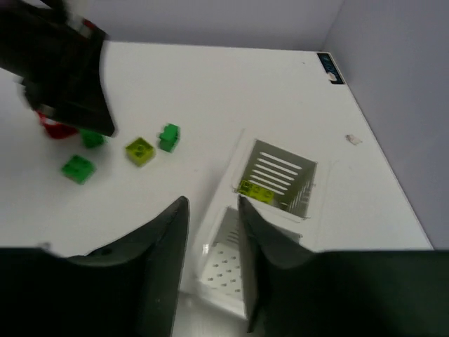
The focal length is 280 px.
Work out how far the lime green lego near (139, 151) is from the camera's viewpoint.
Close to 42.0 cm.
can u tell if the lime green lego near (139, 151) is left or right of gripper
Left.
